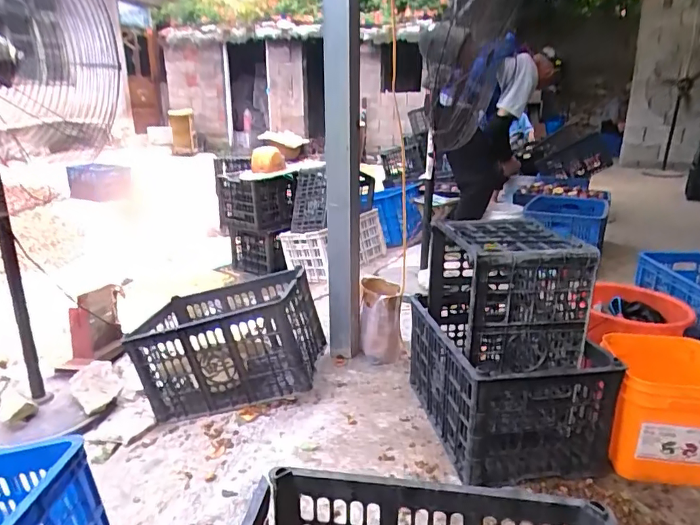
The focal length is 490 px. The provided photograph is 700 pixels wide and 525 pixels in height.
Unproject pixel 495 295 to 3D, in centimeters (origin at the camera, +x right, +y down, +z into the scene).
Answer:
(32.7, 7.4, 110.2)

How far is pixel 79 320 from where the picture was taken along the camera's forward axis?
165.0 centimetres

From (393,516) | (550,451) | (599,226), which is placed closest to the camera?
(393,516)

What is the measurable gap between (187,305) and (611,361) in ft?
4.15

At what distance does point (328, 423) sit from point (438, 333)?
378 mm

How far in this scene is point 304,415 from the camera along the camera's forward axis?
134.3 cm

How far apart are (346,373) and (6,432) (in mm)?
967

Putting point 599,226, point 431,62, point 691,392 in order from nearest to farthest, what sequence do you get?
1. point 691,392
2. point 431,62
3. point 599,226

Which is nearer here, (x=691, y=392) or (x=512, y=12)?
(x=691, y=392)

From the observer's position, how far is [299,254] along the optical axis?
2.58 meters

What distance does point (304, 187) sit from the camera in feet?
8.67

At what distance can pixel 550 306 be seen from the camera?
1115 mm

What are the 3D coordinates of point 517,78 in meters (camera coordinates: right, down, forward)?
(0.764, -0.836, 2.229)

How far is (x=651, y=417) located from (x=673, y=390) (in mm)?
76

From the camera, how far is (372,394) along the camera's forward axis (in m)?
1.44

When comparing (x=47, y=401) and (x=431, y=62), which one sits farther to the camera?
(x=431, y=62)

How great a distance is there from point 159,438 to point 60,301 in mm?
637

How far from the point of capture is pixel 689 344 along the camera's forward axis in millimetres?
1183

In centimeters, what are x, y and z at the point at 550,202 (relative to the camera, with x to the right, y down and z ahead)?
(107.6, -32.3, 263.5)

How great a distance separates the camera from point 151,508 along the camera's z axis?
106.5 centimetres

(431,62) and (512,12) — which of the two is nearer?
(431,62)

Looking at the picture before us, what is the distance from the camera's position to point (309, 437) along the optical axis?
4.035ft

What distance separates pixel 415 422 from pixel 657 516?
552 mm
